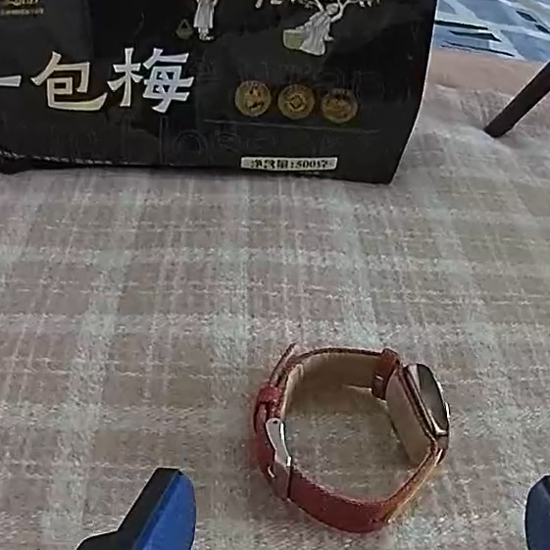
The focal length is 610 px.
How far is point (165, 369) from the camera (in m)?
0.196
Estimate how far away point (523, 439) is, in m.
0.202
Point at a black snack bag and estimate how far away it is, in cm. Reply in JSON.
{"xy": [116, 15], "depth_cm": 22.6}
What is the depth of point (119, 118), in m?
0.254
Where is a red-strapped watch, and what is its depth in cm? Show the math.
Location: (410, 391)
Edge pixels: (252, 437), (447, 443)
Apparent size = √((447 - 252)² + (443 - 437)²) = 195 px
Actual size ≈ 5.7 cm
Distance = focal length × actual size / apparent size = 610 × 5.7 / 195 = 17.8 cm
